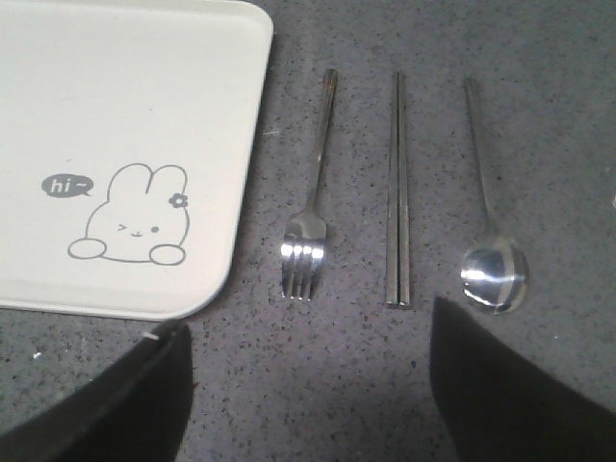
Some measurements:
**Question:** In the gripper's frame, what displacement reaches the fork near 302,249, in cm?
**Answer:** 0.6 cm to the left; 4.3 cm down; 15.6 cm forward

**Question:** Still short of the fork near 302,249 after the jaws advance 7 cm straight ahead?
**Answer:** yes

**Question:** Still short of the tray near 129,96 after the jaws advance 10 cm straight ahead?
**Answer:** yes

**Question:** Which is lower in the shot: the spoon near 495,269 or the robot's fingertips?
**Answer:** the robot's fingertips

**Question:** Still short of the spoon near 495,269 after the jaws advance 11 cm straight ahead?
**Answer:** yes

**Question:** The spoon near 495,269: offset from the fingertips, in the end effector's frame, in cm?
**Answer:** 10.5 cm to the right; 5.2 cm down; 15.0 cm forward

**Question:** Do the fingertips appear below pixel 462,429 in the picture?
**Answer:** no

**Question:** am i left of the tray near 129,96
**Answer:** no

